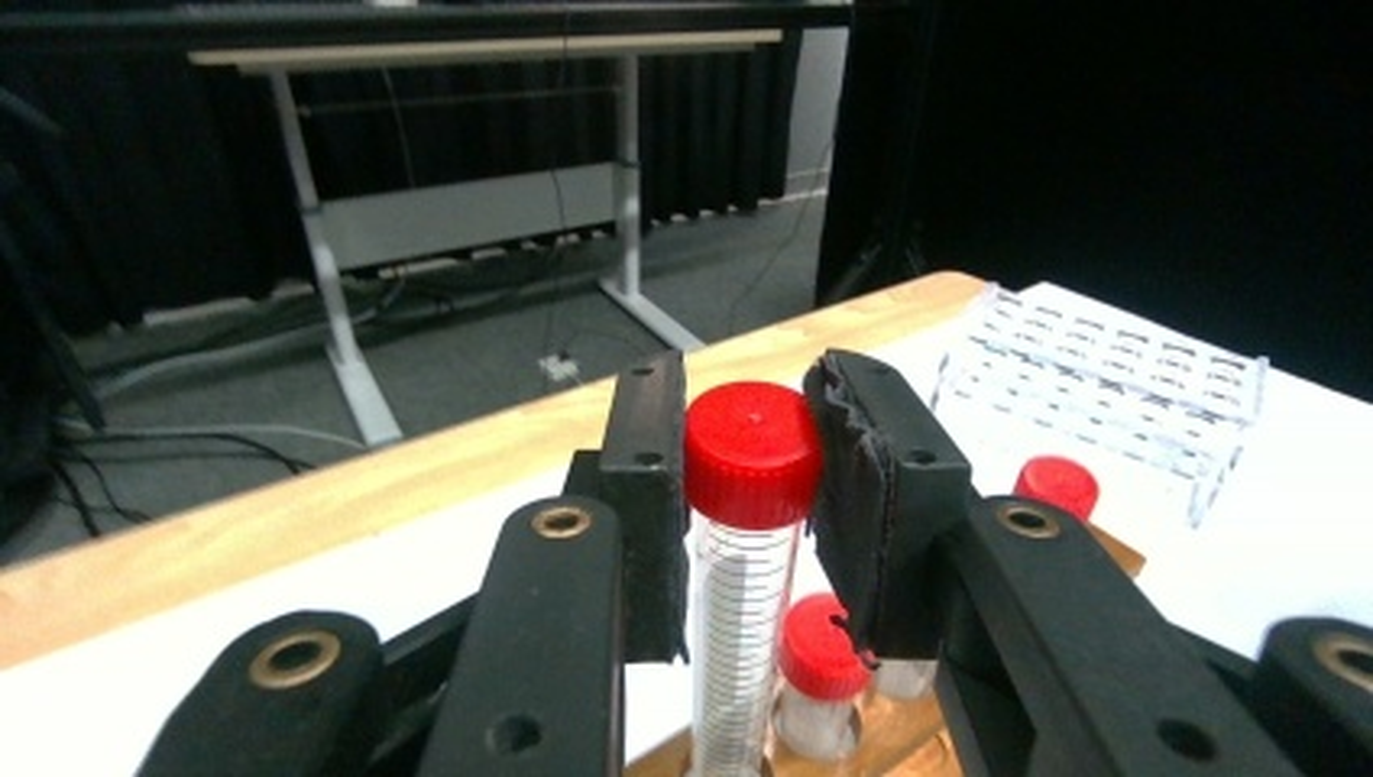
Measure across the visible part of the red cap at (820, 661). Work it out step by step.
Physical size: about 2.0 cm
Endpoints: (798, 604), (834, 697)
Apparent size = sqrt((834 - 798)^2 + (697 - 604)^2) = 100 px
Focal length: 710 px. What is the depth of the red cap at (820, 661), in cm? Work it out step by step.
Distance from the camera = focal length * physical size / apparent size = 710 * 2.0 / 100 = 14.2 cm
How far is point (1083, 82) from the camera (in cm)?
111.9
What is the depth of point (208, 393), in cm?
155.0
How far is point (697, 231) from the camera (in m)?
2.52
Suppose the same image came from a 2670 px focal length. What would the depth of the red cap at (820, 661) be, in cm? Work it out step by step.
Distance from the camera = focal length * physical size / apparent size = 2670 * 2.0 / 100 = 53.4 cm
